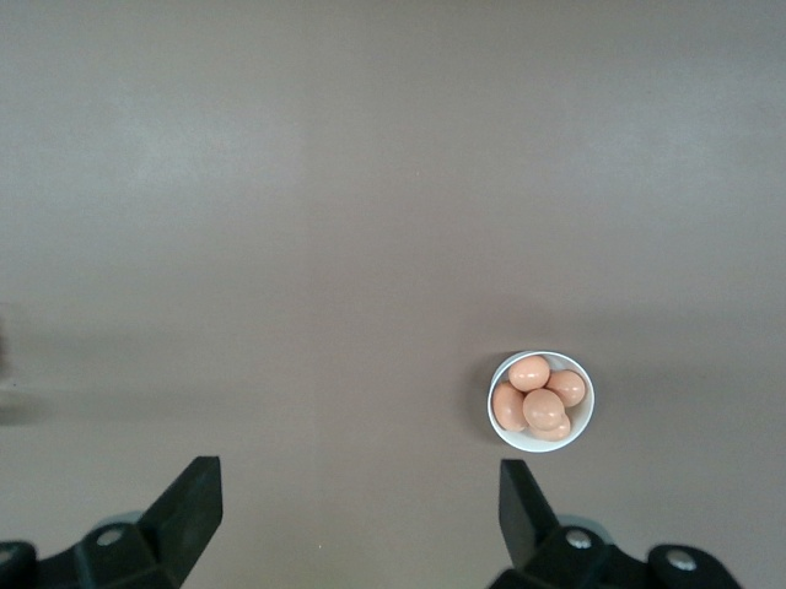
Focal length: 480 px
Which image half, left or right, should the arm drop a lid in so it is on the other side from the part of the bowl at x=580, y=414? Left
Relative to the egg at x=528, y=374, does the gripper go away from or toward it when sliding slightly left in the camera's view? Away from
